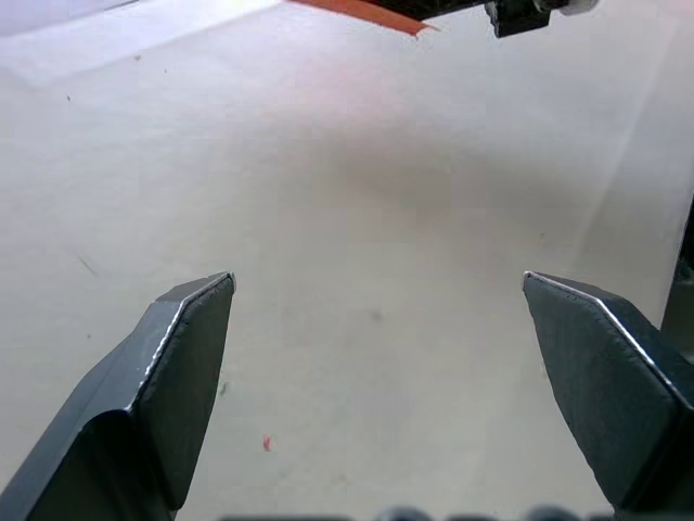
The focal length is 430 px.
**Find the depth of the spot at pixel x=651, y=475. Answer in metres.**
0.062 metres

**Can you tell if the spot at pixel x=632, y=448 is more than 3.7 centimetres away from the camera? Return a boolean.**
true

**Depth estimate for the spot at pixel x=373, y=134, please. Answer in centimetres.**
24.3 centimetres

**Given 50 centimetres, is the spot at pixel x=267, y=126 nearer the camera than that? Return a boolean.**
true

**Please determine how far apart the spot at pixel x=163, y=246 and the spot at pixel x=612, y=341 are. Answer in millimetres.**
162 millimetres

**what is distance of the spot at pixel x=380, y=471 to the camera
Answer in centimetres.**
14.1 centimetres

